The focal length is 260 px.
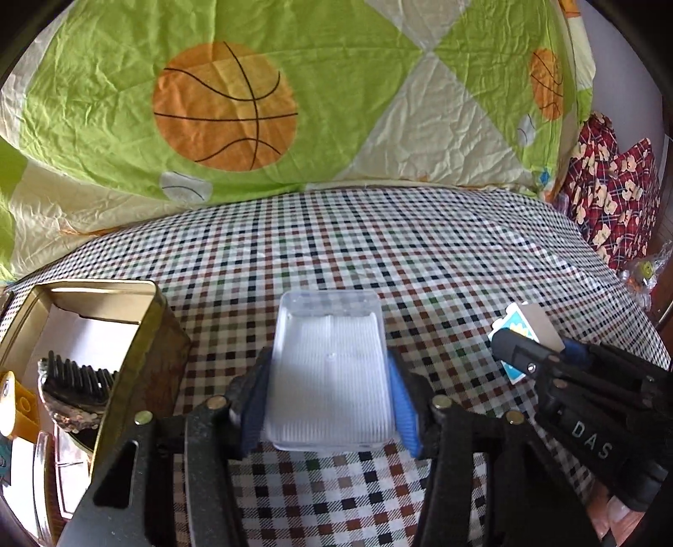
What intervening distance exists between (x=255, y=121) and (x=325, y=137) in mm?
83

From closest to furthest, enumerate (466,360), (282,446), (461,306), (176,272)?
(282,446) → (466,360) → (461,306) → (176,272)

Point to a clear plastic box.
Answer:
(330, 370)

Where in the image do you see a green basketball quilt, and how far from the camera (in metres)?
(294, 105), 0.222 metres

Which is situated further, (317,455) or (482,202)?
(482,202)

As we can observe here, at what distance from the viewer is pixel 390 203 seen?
0.311m

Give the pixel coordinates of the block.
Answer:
(525,324)

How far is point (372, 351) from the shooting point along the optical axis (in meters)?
0.112

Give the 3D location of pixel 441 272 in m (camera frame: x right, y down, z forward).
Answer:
(0.100, -0.014, 0.215)

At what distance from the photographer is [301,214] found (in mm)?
280

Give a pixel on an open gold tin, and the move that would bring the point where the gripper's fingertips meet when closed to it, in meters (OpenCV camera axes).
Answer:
(139,336), offset (-0.094, -0.010, -0.029)

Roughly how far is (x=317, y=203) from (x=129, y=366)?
26.7cm

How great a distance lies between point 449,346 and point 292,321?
11.1 centimetres

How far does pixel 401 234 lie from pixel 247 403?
0.752 ft

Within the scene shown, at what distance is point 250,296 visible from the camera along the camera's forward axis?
0.193 meters

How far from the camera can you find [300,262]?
0.223 meters

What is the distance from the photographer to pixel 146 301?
0.452 ft

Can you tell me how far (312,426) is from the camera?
3.47 inches

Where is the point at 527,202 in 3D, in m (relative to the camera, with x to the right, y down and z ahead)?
(0.360, -0.154, 0.345)

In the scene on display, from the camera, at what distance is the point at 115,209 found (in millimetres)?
244

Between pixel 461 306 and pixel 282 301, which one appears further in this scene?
pixel 461 306

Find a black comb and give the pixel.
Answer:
[75,378]
